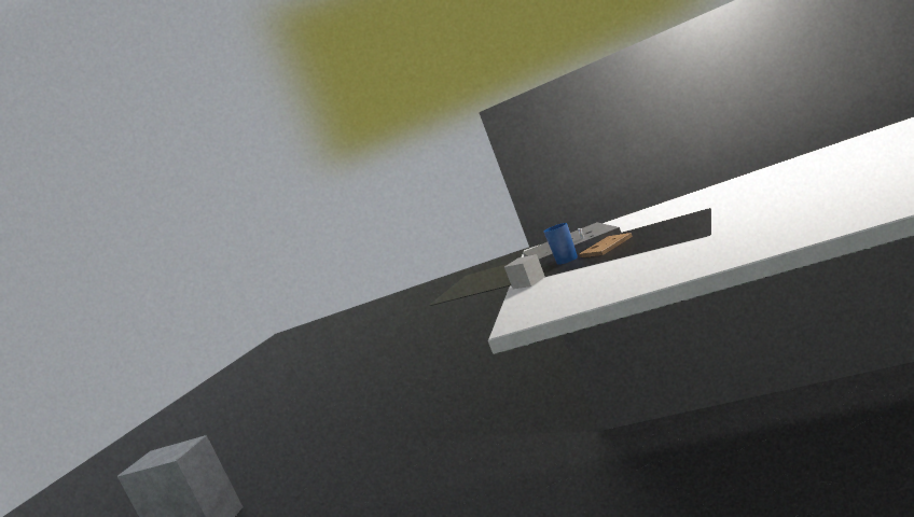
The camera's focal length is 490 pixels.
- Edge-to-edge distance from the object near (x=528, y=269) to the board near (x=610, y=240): 103 mm
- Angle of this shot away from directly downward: 82°
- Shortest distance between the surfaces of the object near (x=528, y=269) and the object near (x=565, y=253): 71 mm
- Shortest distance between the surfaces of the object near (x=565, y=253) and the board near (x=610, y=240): 10 mm
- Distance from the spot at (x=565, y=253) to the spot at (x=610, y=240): 107 mm
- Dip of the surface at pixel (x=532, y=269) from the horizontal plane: 90°
